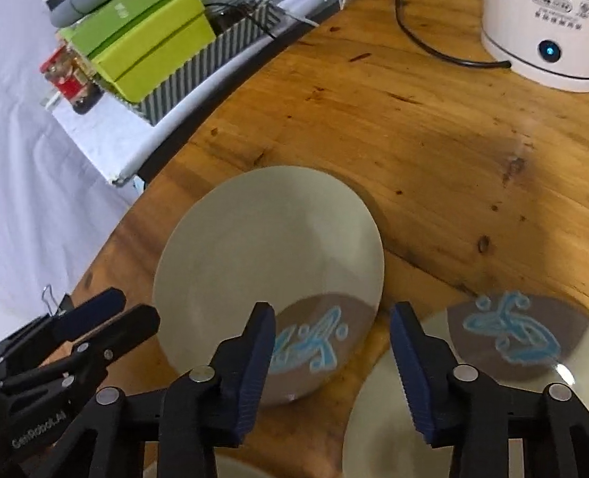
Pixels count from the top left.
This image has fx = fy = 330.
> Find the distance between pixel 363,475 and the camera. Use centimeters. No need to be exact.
Around 12 centimeters.
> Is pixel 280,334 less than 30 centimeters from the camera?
yes
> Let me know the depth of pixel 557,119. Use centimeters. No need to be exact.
Depth: 18 centimeters.
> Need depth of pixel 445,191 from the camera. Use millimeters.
The depth is 188 millimeters.
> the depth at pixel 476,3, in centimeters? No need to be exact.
About 28 centimeters from the camera.
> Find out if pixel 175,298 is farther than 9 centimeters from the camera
yes
